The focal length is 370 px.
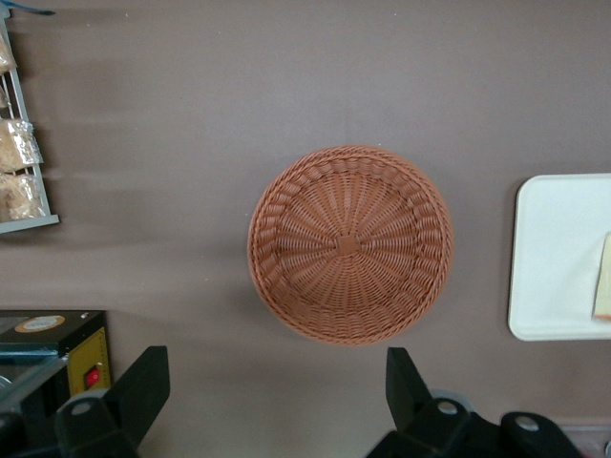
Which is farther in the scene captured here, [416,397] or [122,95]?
[122,95]

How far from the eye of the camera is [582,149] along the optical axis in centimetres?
55.5

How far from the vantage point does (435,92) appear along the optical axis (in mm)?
542

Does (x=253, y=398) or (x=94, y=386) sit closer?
(x=94, y=386)

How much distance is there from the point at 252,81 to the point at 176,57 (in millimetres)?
116

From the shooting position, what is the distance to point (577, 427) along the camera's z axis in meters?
0.64

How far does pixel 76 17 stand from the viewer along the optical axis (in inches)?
20.85

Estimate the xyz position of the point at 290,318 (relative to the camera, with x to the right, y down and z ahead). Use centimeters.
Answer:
(-2.6, 12.6, 55.4)

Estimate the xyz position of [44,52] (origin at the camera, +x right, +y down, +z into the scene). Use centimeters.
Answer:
(-38.5, -26.6, 53.8)

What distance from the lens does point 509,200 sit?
570 mm

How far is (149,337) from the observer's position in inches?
24.19

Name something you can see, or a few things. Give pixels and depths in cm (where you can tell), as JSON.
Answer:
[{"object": "tray", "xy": [558, 258], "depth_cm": 58.3}, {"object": "sandwich", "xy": [603, 277]}, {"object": "basket", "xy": [349, 244], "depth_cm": 57.2}]

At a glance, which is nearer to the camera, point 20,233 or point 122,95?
point 122,95

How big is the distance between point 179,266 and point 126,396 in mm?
502

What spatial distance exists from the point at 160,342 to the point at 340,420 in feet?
1.10

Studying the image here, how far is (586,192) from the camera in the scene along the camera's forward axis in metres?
0.56

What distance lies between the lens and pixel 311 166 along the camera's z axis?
0.51 meters

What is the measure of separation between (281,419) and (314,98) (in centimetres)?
53.2
